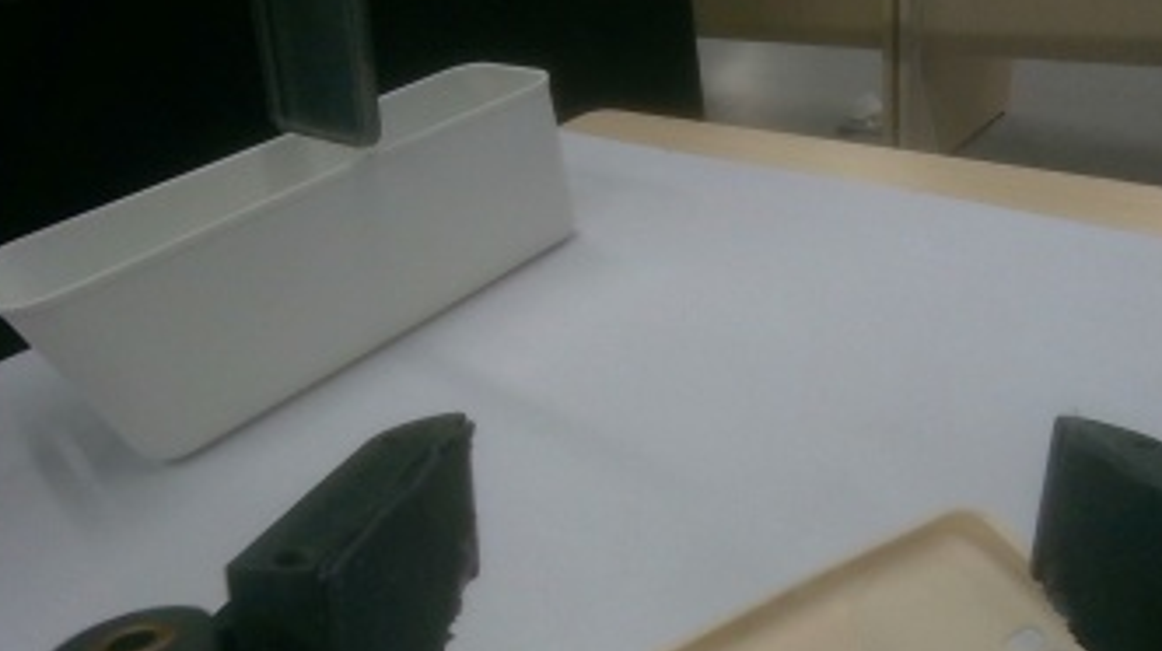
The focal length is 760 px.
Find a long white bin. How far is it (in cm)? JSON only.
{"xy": [211, 292], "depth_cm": 33.4}
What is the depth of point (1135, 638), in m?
0.079
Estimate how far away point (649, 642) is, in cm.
24.0
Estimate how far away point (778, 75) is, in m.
2.823
